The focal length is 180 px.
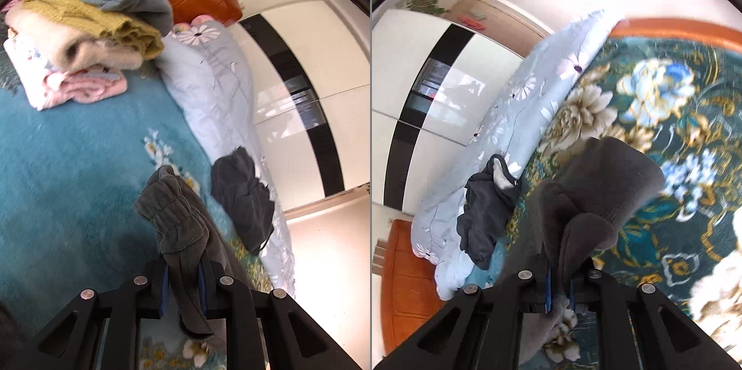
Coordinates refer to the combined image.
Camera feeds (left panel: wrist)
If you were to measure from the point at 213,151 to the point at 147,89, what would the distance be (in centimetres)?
30.1

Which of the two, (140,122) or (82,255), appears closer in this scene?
(82,255)

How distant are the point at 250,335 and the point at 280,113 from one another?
1.84 metres

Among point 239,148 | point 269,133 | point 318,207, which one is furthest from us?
point 318,207

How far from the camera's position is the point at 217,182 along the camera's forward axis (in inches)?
21.23

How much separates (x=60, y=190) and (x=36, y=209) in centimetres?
4.8

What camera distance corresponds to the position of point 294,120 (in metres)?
1.41

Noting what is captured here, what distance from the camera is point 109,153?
29.6cm

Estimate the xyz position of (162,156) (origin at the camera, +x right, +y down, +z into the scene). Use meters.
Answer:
(-0.054, -0.069, 0.418)

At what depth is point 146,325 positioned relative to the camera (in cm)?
21.1

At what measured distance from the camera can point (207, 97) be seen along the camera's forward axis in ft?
1.89

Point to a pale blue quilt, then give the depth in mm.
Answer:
[215, 85], 599 mm

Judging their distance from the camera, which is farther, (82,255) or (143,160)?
(143,160)

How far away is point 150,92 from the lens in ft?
1.56

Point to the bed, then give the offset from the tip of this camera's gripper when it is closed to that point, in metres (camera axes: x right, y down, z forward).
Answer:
(50, 171), offset (-0.188, -0.069, 0.069)

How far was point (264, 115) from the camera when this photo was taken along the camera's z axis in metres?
1.52

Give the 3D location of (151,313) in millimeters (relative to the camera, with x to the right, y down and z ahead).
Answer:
(-15, 57, 61)

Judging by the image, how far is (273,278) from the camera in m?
0.71

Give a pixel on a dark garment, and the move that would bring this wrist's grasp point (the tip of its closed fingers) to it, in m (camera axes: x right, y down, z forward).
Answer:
(243,197), offset (0.206, -0.006, 0.450)

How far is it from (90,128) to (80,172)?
0.09 metres
